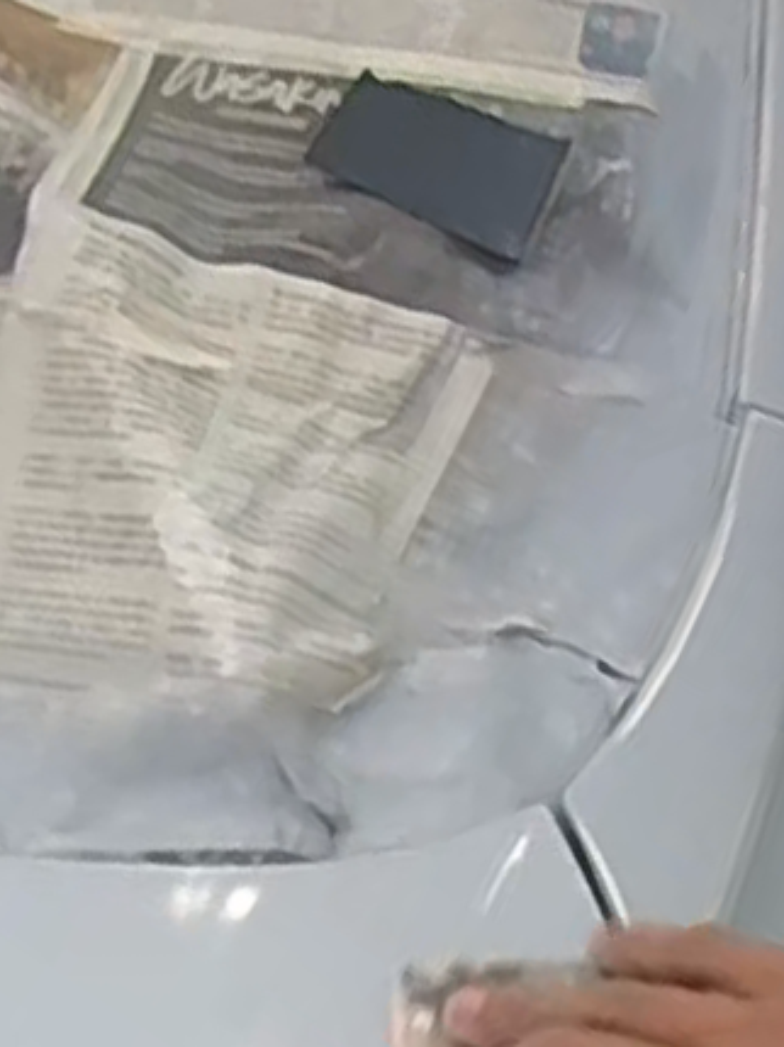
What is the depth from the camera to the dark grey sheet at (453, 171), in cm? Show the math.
Opposite edges: (331, 110), (546, 207)
True size parallel to the image plane ≈ 11.6 cm
Size in the image = sqrt((546 - 331)^2 + (207 - 110)^2) = 236 px
Focal length ≈ 1600 px
Depth = focal length * true size / size in the image = 1600 * 11.6 / 236 = 78.6 cm
